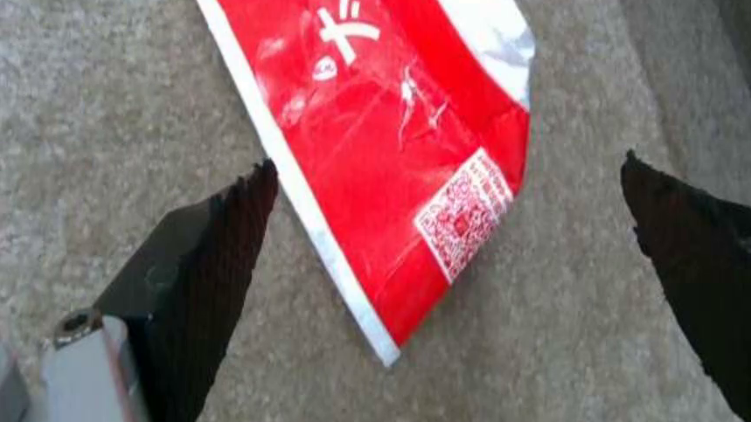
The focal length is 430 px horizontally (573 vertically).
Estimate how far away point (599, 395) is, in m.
0.20
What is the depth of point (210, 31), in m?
0.18
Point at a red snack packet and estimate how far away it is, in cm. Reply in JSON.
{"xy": [365, 92], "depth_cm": 17.0}
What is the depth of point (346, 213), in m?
0.16
